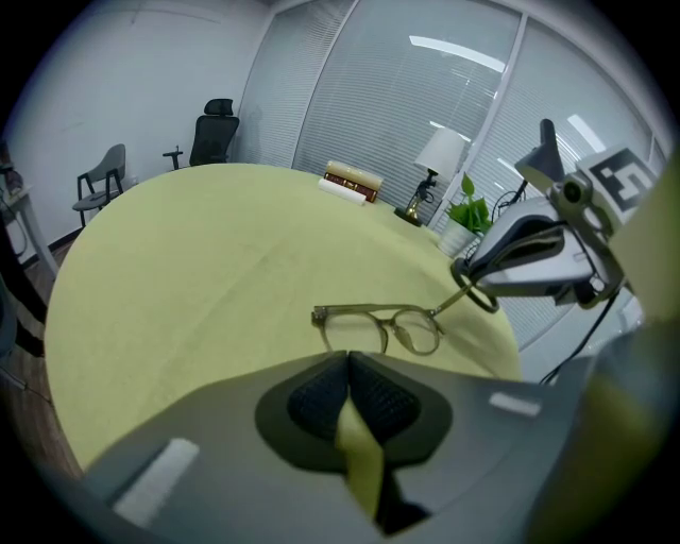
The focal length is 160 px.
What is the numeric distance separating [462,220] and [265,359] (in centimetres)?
52.0

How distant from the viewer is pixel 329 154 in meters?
0.92

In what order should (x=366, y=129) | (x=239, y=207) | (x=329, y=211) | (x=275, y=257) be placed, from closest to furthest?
(x=275, y=257) < (x=239, y=207) < (x=329, y=211) < (x=366, y=129)

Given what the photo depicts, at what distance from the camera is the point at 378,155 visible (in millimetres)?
788

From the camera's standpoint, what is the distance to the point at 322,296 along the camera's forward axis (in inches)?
5.98

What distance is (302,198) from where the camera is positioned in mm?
360

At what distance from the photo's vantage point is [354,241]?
267 mm

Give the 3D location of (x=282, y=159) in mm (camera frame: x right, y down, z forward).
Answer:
(-499, -903, 1108)

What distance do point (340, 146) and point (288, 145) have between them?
1.571ft

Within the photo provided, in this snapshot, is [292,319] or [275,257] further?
[275,257]

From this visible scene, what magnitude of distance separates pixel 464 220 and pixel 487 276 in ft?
1.25

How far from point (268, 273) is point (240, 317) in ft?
0.18

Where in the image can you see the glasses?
(377, 327)

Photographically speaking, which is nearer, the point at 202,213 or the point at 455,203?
the point at 202,213

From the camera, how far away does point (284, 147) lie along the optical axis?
105.0 centimetres

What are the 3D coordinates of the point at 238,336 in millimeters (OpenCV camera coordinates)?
(-74, 46, 97)

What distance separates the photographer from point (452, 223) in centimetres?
40.3

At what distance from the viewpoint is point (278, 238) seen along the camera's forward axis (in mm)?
202
